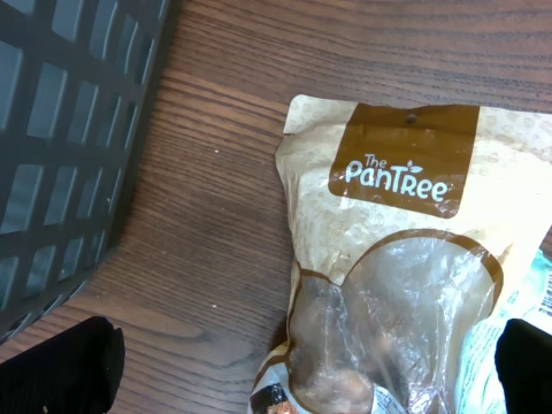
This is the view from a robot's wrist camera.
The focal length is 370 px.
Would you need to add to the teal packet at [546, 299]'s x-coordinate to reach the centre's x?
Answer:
No.
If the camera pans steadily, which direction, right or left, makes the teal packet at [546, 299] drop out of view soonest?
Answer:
Left.
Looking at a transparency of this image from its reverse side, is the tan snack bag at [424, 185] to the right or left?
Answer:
Left.
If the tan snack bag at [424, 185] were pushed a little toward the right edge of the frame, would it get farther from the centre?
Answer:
Yes.
